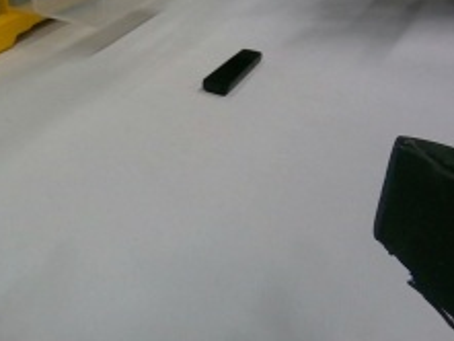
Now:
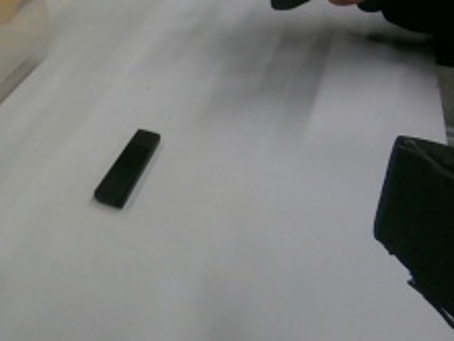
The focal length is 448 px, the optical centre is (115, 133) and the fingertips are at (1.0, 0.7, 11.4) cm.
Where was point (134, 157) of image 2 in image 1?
[238, 63]
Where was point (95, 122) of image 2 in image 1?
[205, 46]
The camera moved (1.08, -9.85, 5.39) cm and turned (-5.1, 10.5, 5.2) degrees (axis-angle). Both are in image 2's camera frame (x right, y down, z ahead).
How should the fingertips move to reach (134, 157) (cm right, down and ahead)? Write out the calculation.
Match in image 1: (238, 63)
Lens distortion: small
Corrected for the turn = (238, 63) rotated by (5.1, -10.5, -5.2) degrees = (146, 17)
Parallax in y = 17 - 157 = -140 px
Pixels from centre = 17 - 133 = -116 px
Depth = (focal length * move down - pixels from centre * move ahead) / parallax = (448 * (-9.85) - (-116) * 5.39) / (-140) = (-4412.8 - (-625.24)) / (-140) = -3787.56 / (-140) = 27.1 cm
Right of the camera = (x - centre x) * depth / focal length = (134 - 115) * 27.1 / 448 = 1.1 cm
Down from the camera = (y - centre y) * depth / focal length = (157 - 133) * 27.1 / 448 = 1.5 cm
From the fingertips = (right, down, depth) - fingertips = (1.1, 1.5, 27.1) - (1.0, 0.7, 11.4) = (0.1, 0.8, 15.7) cm
Would closing now pinch that exact spot? no
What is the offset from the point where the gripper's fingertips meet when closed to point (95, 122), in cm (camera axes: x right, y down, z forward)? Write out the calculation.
Match in image 1: (205, 46)
Lens distortion: small
Corrected for the turn = (205, 46) rotated by (5.1, -10.5, -5.2) degrees = (113, 2)
Parallax in y = 2 - 122 = -120 px
Pixels from centre = 2 - 133 = -131 px
Depth = (focal length * move down - pixels from centre * move ahead) / parallax = (448 * (-9.85) - (-131) * 5.39) / (-120) = (-4412.8 - (-706.09)) / (-120) = -3706.71 / (-120) = 30.9 cm
Right of the camera = (x - centre x) * depth / focal length = (95 - 115) * 30.9 / 448 = -1.4 cm
Down from the camera = (y - centre y) * depth / focal length = (122 - 133) * 30.9 / 448 = -0.8 cm
From the fingertips = (right, down, depth) - fingertips = (-1.4, -0.8, 30.9) - (1.0, 0.7, 11.4) = (-2.4, -1.5, 19.5) cm
Would closing now pinch that exact spot? no
